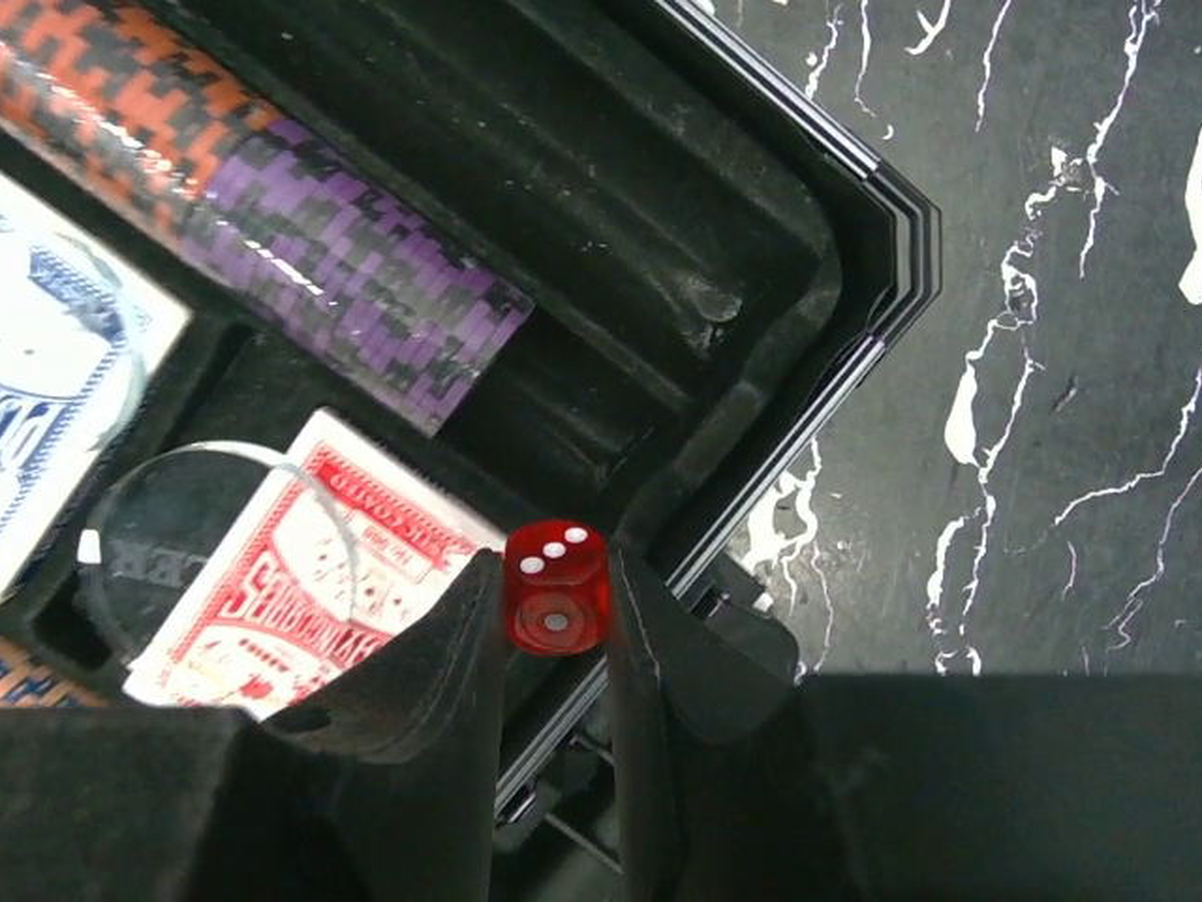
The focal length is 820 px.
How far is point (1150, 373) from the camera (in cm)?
22.2
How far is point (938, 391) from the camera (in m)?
0.222
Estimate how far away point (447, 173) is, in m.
0.197
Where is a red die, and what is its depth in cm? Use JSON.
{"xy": [558, 574], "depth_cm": 13.8}
